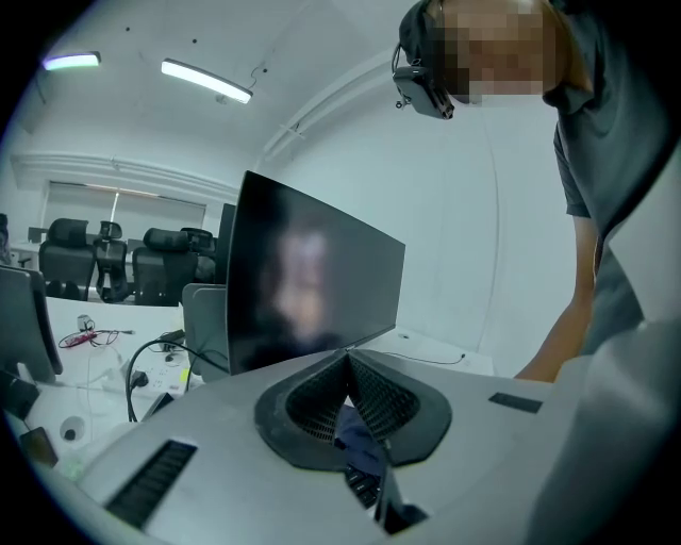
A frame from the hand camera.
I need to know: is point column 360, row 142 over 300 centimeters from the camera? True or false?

False.

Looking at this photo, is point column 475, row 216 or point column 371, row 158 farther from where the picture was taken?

point column 371, row 158

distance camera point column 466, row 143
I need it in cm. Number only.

72.8

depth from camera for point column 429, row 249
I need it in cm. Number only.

89.5

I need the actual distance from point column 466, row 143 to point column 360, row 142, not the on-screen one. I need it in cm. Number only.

105.2

